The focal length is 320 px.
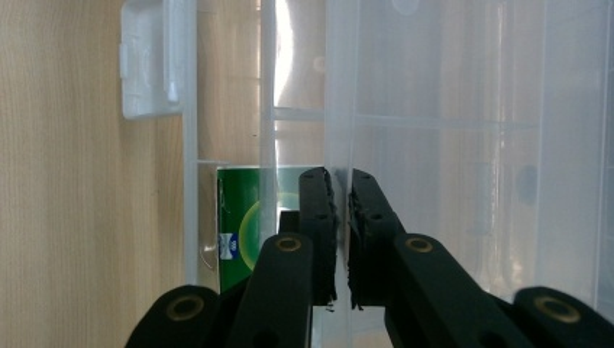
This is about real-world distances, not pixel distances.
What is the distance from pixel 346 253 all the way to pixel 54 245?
0.224m

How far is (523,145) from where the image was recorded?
217 mm

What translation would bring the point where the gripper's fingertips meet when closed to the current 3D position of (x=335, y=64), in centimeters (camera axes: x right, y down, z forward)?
(0.2, -4.8, 0.6)

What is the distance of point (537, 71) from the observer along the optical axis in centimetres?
21.7

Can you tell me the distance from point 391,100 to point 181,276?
20.3 cm

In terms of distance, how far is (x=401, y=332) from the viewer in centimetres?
6.7

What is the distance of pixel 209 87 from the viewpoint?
0.821ft

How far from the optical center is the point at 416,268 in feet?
0.206

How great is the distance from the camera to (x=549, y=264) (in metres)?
0.232

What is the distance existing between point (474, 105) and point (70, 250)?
28.9 centimetres

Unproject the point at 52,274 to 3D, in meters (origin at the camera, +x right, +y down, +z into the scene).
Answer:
(-0.174, 0.069, 0.215)

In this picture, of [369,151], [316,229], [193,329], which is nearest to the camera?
[193,329]

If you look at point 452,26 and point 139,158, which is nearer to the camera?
point 452,26

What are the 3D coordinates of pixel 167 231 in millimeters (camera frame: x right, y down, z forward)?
(-107, 44, 241)

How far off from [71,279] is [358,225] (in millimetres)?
232

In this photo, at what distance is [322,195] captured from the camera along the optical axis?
0.091 metres

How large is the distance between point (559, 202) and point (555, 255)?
4.0 centimetres

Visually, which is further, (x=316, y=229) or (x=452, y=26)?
(x=452, y=26)

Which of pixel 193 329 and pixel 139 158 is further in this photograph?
pixel 139 158

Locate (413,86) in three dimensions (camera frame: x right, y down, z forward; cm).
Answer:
(6.2, -5.1, 18.3)

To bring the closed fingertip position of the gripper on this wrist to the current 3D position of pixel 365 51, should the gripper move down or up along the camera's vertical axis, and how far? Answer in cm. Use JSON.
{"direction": "up", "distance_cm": 7.4}

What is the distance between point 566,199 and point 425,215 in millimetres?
127

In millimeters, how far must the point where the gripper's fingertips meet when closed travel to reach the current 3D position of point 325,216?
31

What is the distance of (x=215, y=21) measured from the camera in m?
0.251

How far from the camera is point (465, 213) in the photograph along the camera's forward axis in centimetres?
20.4

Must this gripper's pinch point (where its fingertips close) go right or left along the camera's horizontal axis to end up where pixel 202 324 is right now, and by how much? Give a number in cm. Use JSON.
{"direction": "left", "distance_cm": 2.6}

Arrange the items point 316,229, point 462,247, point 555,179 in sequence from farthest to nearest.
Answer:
point 555,179, point 462,247, point 316,229
